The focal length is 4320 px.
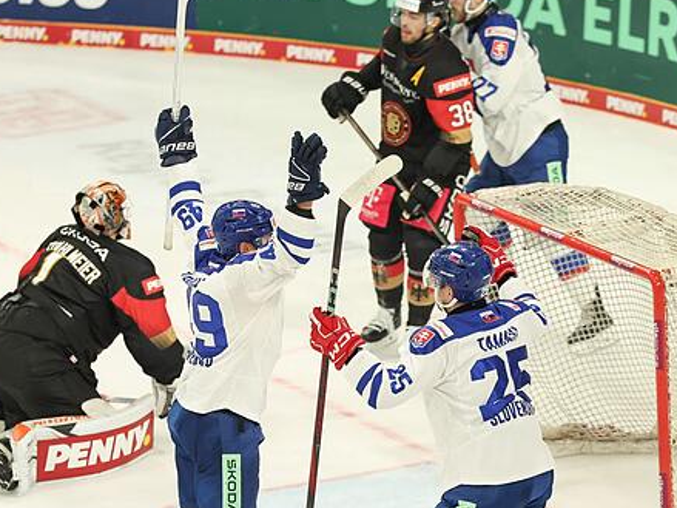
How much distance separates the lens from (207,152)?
27.8m

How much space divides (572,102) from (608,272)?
1046 centimetres

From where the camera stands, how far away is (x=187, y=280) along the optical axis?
1496 centimetres

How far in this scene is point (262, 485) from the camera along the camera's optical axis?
60.5 feet

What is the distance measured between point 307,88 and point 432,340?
16648 millimetres

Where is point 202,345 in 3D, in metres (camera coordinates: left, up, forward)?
(0.46, -0.31, 14.67)

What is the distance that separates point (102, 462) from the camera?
60.3ft

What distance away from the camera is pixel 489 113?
21.6m

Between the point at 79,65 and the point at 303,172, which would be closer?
the point at 303,172

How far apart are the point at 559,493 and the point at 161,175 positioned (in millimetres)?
8696

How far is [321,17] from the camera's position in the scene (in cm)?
3137

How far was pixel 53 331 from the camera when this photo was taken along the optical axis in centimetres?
1838

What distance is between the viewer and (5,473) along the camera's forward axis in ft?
58.5

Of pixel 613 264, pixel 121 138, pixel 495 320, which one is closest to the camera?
pixel 495 320

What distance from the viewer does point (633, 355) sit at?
19307 millimetres

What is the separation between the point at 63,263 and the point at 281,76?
12.7 meters

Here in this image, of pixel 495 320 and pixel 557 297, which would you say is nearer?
pixel 495 320

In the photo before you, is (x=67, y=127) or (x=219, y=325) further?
(x=67, y=127)

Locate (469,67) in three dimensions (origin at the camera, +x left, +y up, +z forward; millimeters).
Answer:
(-641, 913, 21170)

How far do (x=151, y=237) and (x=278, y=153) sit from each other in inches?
125

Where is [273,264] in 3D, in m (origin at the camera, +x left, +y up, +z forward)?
(0.21, -0.04, 14.25)

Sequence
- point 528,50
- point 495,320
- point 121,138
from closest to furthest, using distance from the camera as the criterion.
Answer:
point 495,320 → point 528,50 → point 121,138

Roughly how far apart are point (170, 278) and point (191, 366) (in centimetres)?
868
